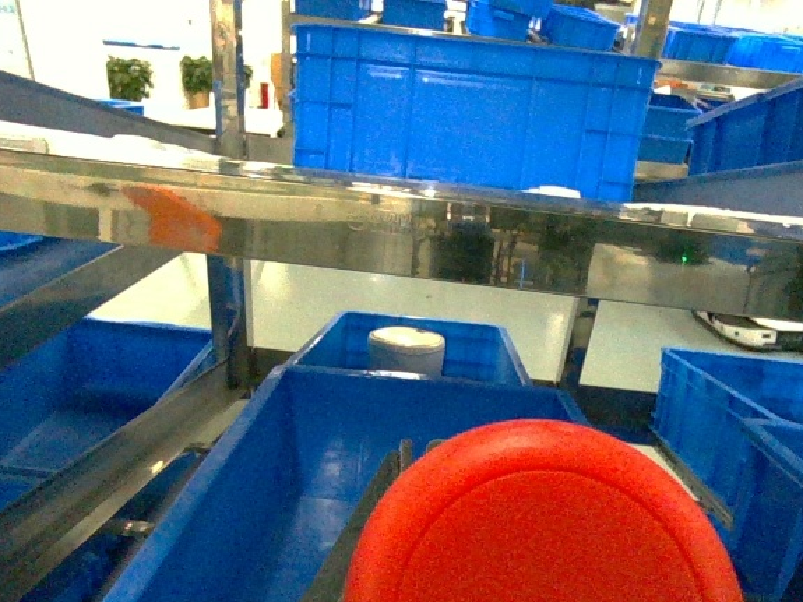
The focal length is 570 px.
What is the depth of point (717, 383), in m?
0.878
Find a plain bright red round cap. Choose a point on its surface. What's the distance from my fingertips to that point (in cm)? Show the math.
Where the fingertips would meet: pixel (485, 476), depth: about 10.0 cm
Plain bright red round cap: pixel (550, 560), depth: about 6.0 cm
Ahead = object depth - fingertip depth = 6.0 - 10.0 = -4.0 cm
Right of the fingertips: about 0.4 cm
Down from the fingertips: about 0.0 cm
Straight-line distance = sqrt(ahead^2 + right^2 + down^2) = sqrt((-4.0)^2 + 0.4^2 + 0.0^2) = 4.0 cm
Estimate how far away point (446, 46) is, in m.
0.618
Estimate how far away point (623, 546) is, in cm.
6.6
